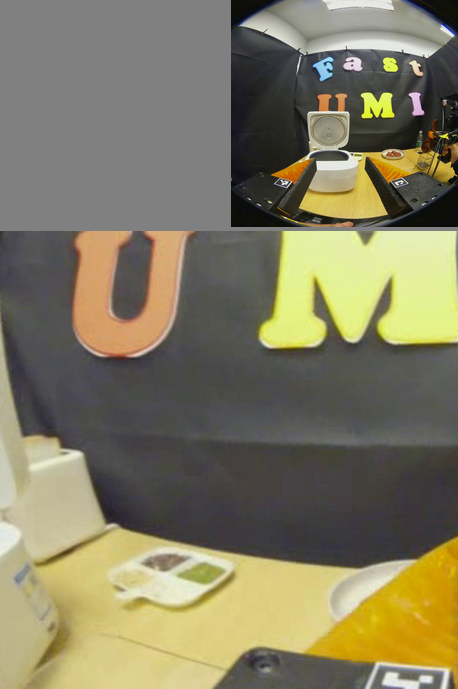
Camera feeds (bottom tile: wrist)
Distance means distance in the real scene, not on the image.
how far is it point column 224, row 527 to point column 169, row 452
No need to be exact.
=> It comes to 17 centimetres.
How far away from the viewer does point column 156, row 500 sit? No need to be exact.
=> Its depth is about 90 centimetres.
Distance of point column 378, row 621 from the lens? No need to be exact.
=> I'd estimate 10 centimetres.
